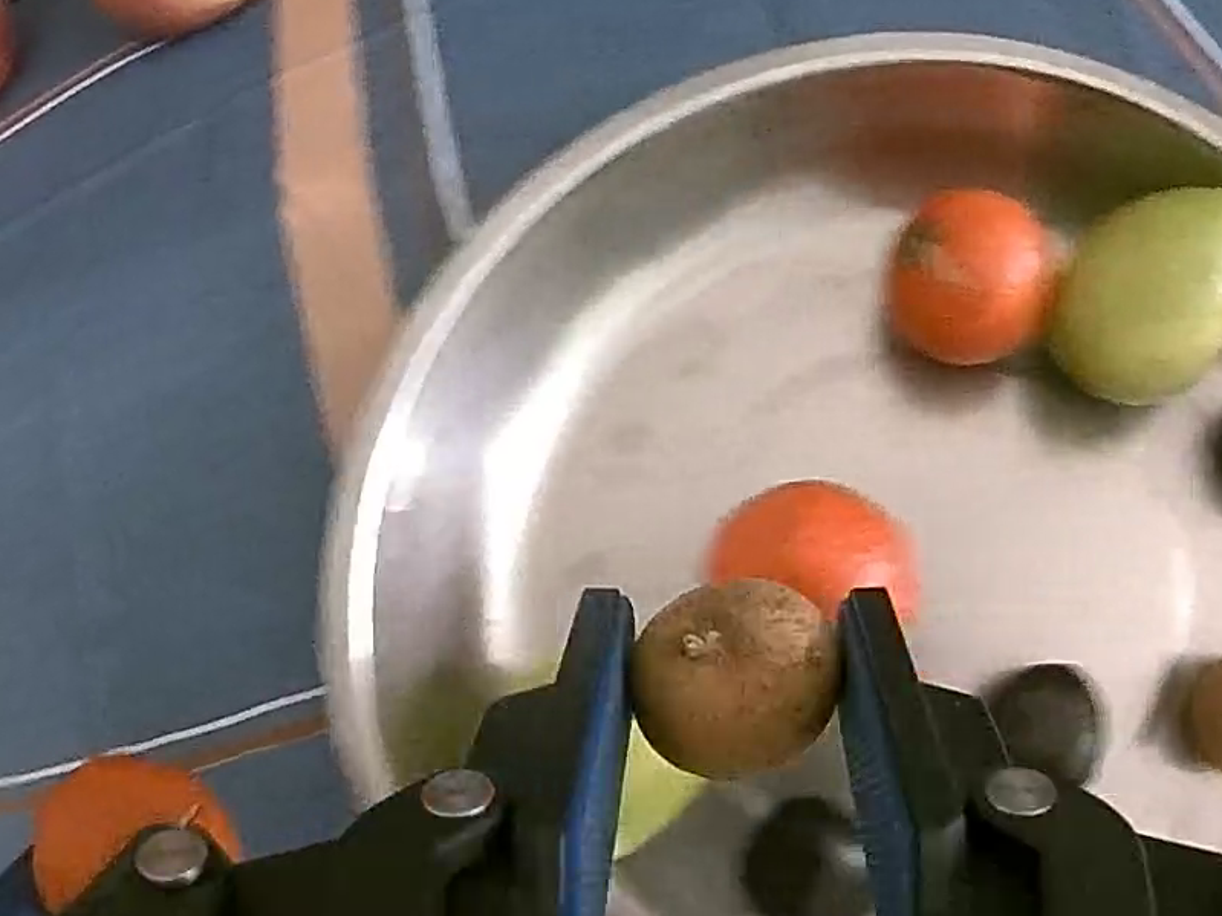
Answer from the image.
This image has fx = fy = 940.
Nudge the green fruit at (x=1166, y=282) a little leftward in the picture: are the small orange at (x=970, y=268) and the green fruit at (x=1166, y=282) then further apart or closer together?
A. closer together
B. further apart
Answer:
A.
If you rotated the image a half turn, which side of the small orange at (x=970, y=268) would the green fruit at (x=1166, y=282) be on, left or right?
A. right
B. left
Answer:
B.
